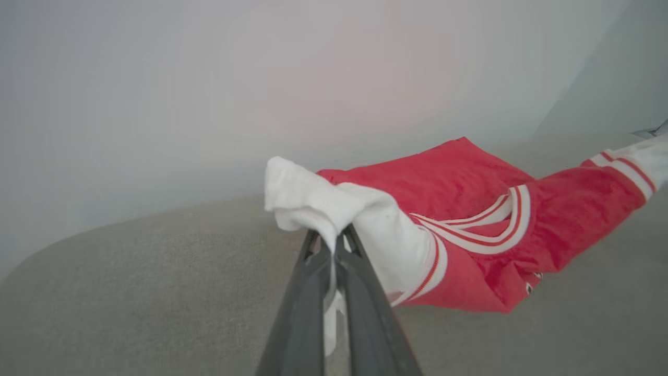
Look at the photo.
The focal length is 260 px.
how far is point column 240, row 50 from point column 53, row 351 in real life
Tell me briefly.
Straight line: 35.8 cm.
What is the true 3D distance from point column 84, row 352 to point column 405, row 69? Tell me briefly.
Around 48.3 cm, point to point.
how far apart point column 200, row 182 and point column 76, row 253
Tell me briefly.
Just about 17.6 cm.
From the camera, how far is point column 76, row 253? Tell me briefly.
30.9 cm.
